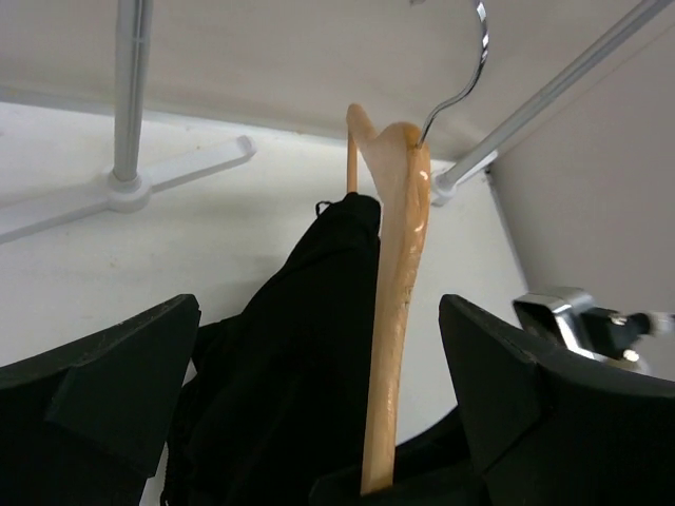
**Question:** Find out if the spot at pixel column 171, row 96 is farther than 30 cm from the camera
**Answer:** Yes.

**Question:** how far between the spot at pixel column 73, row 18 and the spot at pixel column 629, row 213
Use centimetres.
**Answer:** 79.7

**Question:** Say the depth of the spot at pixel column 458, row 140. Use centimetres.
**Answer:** 79.5

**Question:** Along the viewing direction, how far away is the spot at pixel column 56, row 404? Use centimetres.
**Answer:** 7.4

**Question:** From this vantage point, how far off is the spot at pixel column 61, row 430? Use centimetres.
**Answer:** 7.5

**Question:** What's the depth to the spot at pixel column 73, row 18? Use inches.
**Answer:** 17.1

